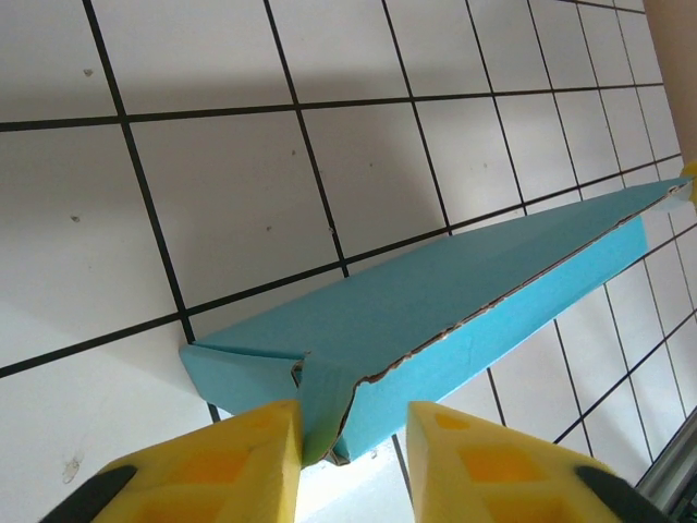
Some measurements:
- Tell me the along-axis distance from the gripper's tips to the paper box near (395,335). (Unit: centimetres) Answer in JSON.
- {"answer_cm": 2.5}
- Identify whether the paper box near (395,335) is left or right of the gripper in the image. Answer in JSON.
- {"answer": "right"}
